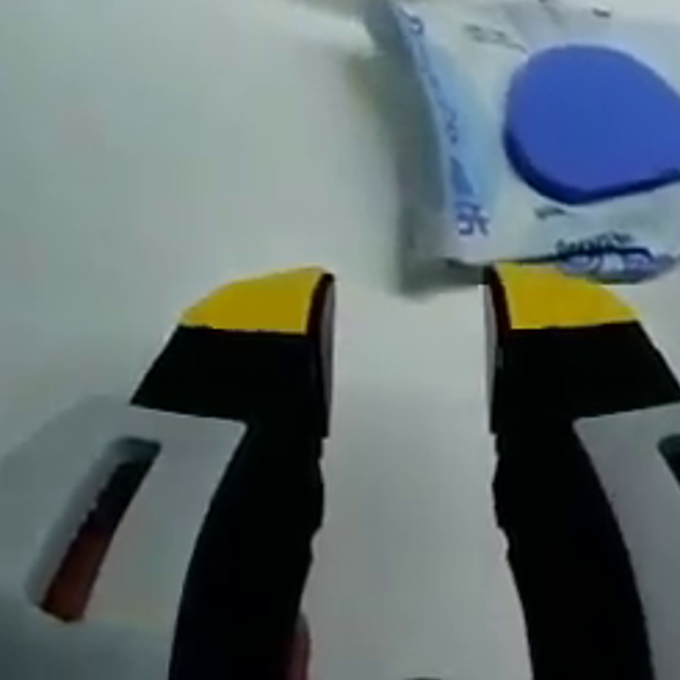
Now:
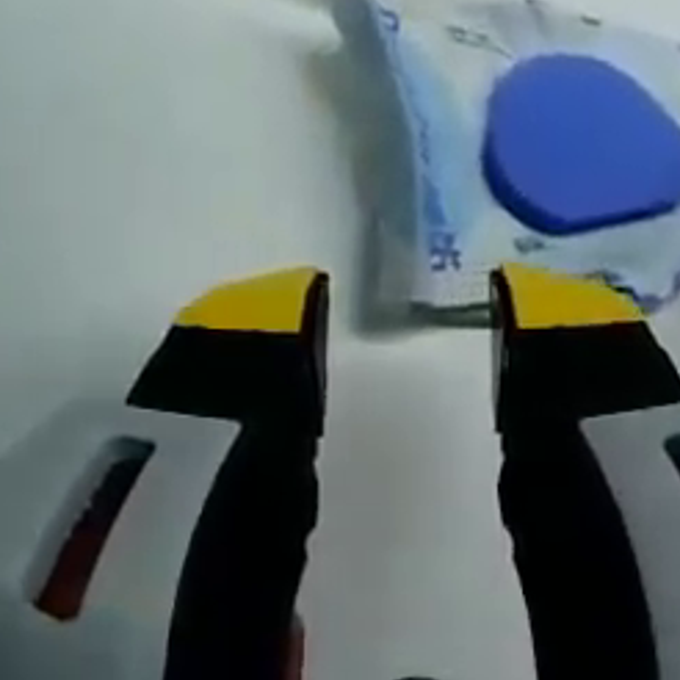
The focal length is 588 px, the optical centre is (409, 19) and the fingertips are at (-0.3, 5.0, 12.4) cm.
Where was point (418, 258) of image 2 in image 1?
[447, 224]
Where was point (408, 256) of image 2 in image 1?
[437, 223]
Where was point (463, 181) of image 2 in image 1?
[487, 158]
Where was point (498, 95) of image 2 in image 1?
[515, 85]
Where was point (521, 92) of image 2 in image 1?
[536, 81]
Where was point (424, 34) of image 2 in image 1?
[446, 36]
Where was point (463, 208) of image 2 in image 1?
[487, 181]
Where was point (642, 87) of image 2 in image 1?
[652, 70]
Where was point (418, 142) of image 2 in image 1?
[445, 127]
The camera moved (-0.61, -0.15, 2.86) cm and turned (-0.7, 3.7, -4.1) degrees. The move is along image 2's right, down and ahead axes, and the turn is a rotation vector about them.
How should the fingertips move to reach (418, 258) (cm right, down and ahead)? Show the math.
In image 1: (447, 224)
Lens distortion: too large to triangulate
Depth ≈ 14.2 cm
Right of the camera ≈ 0.2 cm
Down from the camera ≈ 6.1 cm
From the fingertips = (right, down, depth) - fingertips = (0.2, 6.1, 14.2) - (-0.3, 5.0, 12.4) = (0.5, 1.1, 1.8) cm
Between the fingers? no
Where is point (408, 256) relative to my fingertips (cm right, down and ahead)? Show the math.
In image 1: (437, 223)
Lens distortion: too large to triangulate
Depth ≈ 14.2 cm
Right of the camera ≈ 0.0 cm
Down from the camera ≈ 6.1 cm
From the fingertips = (right, down, depth) - fingertips = (0.0, 6.1, 14.2) - (-0.3, 5.0, 12.4) = (0.3, 1.1, 1.8) cm
Between the fingers? no
